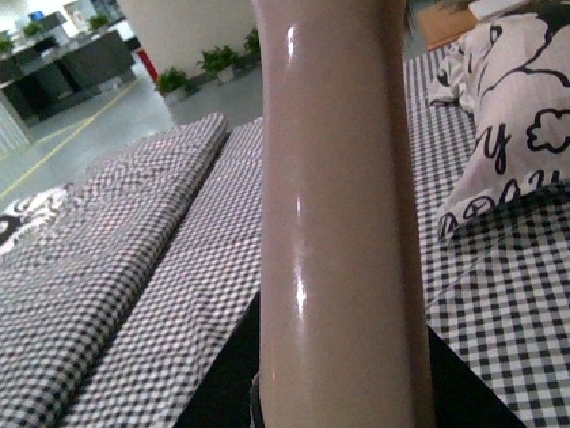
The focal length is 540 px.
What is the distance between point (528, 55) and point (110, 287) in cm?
82.5

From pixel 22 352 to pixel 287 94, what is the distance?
1.01 m

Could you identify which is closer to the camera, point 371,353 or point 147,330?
point 371,353

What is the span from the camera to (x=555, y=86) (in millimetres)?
704

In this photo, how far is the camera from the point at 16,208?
195.8cm

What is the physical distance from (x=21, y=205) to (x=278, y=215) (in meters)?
2.12

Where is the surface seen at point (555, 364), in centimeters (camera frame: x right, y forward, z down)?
(28.0, 56.7, 15.6)

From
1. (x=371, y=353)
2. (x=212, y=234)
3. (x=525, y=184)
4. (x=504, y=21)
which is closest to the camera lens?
(x=371, y=353)

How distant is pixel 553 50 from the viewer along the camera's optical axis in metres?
0.74

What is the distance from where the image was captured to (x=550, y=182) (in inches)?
27.70

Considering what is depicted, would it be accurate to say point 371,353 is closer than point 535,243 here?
Yes

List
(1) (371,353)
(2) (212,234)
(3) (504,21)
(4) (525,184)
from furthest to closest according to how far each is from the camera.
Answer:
1. (2) (212,234)
2. (3) (504,21)
3. (4) (525,184)
4. (1) (371,353)

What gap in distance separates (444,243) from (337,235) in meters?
0.77

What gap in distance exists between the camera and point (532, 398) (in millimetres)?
548

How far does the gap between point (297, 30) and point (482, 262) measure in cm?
70.9

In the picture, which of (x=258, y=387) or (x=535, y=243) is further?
(x=535, y=243)

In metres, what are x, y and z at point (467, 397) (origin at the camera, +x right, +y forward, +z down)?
(0.023, 0.070, 0.023)

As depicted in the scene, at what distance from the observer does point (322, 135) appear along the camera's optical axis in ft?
0.25

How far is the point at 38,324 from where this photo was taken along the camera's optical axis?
39.59 inches

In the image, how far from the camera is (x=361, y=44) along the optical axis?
81 mm

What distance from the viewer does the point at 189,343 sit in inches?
34.68

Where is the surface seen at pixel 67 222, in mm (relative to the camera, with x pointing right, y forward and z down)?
(-552, 1364, 20)
